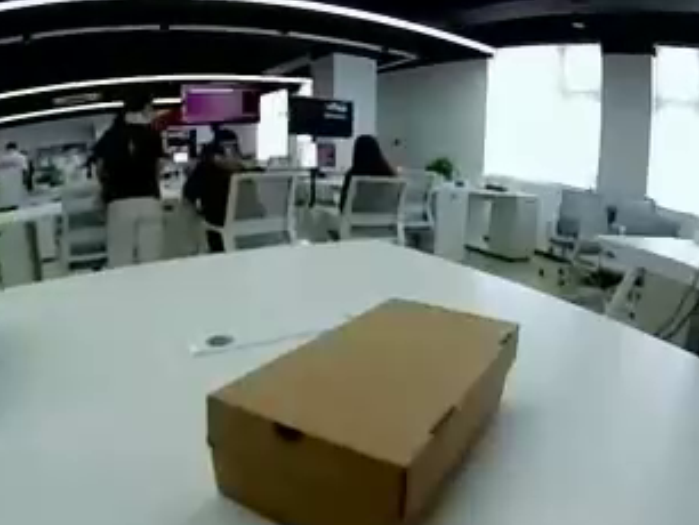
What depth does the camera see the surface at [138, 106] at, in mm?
Estimated at 2645 mm.
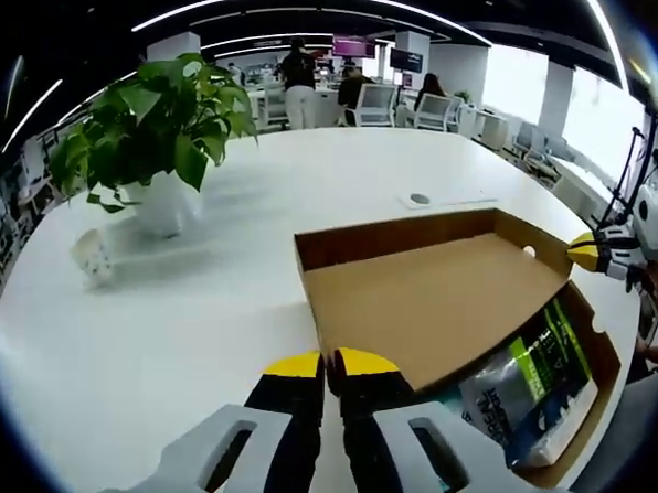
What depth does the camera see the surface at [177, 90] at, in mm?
Estimated at 200 mm.
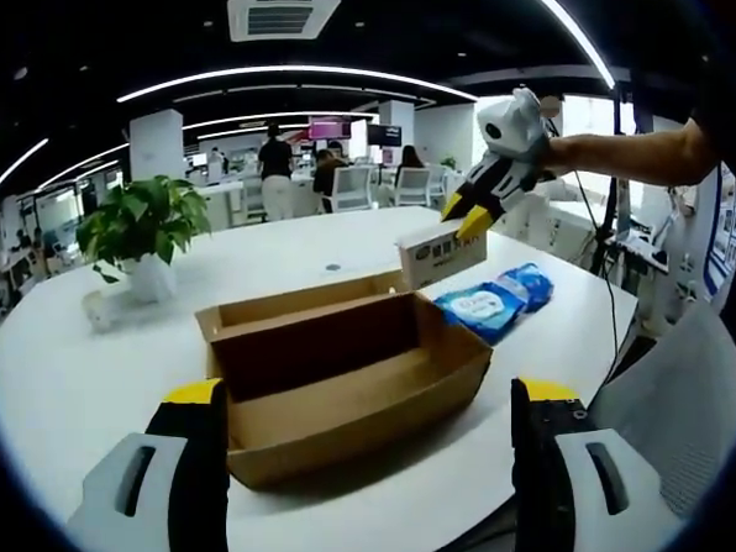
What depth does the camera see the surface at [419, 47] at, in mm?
Estimated at 3046 mm.
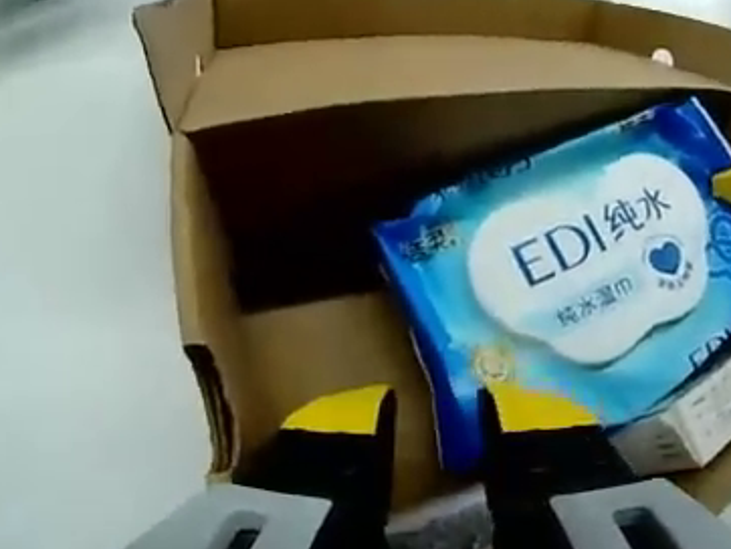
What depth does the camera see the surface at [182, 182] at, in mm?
Estimated at 106 mm.
